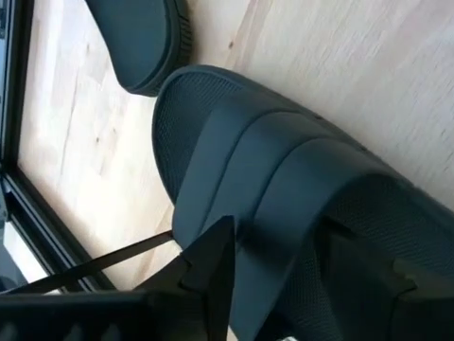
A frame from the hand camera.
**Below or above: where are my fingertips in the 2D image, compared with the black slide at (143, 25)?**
The fingertips appear below the black slide at (143, 25) in the 2D image.

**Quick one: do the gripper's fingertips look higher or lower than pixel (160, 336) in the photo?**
In the photo, the gripper's fingertips appear higher than pixel (160, 336).

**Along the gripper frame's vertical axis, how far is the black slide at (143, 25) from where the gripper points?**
0.083 meters up in the wrist view.

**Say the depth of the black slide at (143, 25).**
Maybe 0.234 meters.

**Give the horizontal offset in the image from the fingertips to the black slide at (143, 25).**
I'd say 0.091 meters left.

